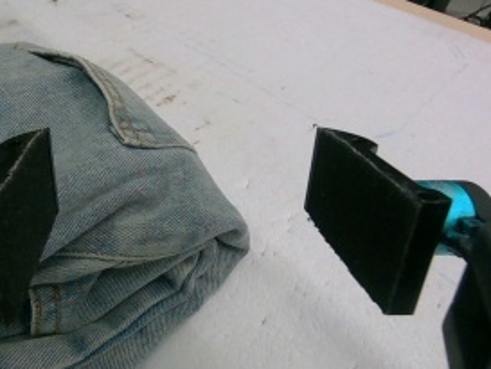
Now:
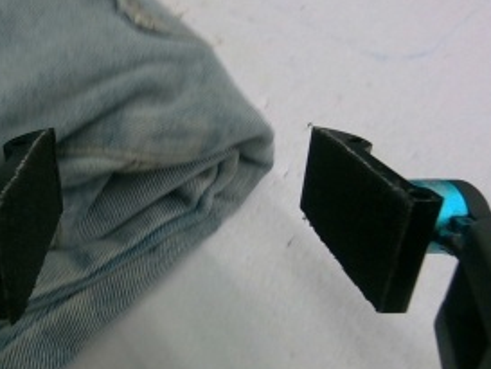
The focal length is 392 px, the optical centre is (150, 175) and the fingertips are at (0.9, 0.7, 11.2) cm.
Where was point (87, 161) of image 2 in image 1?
[83, 261]
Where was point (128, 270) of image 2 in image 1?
[119, 351]
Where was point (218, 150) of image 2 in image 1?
[197, 244]
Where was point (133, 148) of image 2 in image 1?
[122, 253]
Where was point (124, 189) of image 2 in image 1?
[116, 279]
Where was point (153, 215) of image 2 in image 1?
[142, 298]
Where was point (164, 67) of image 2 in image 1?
[149, 179]
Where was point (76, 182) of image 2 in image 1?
[74, 277]
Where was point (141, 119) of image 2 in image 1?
[128, 227]
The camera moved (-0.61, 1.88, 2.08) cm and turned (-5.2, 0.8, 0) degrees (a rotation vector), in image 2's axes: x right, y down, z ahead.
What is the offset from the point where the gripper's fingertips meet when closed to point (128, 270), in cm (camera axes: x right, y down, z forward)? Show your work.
Same point in image 1: (119, 351)
Lens distortion: small
Corrected for the turn = (119, 351) rotated by (5.2, -0.8, 0) degrees = (115, 310)
Shift in y = 310 − 270 = 40 px
Pixels from centre = 310 − 175 = 135 px
Depth = (focal length × move down − pixels from centre × move ahead) / shift = (392 × 1.88 − 135 × 2.08) / 40 = (736.96 − 280.8) / 40 = 456.16 / 40 = 11.4 cm
Right of the camera = (x − centre x) × depth / focal length = (128 − 150) × 11.4 / 392 = -0.6 cm
Down from the camera = (y − centre y) × depth / focal length = (270 − 175) × 11.4 / 392 = 2.8 cm
From the fingertips = (right, down, depth) − fingertips = (-0.6, 2.8, 11.4) − (0.9, 0.7, 11.2) = (-1.5, 2.1, 0.2) cm
Between the fingers? no
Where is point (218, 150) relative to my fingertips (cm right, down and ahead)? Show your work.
Same point in image 1: (197, 244)
Lens distortion: small
Corrected for the turn = (197, 244) rotated by (5.2, -0.8, 0) degrees = (191, 208)
Shift in y = 208 − 150 = 58 px
Pixels from centre = 208 − 175 = 33 px
Depth = (focal length × move down − pixels from centre × move ahead) / shift = (392 × 1.88 − 33 × 2.08) / 58 = (736.96 − 68.64) / 58 = 668.32 / 58 = 11.5 cm
Right of the camera = (x − centre x) × depth / focal length = (218 − 150) × 11.5 / 392 = 2.0 cm
Down from the camera = (y − centre y) × depth / focal length = (150 − 175) × 11.5 / 392 = -0.7 cm
From the fingertips = (right, down, depth) − fingertips = (2.0, -0.7, 11.5) − (0.9, 0.7, 11.2) = (1.1, -1.4, 0.3) cm
Between the fingers? maybe
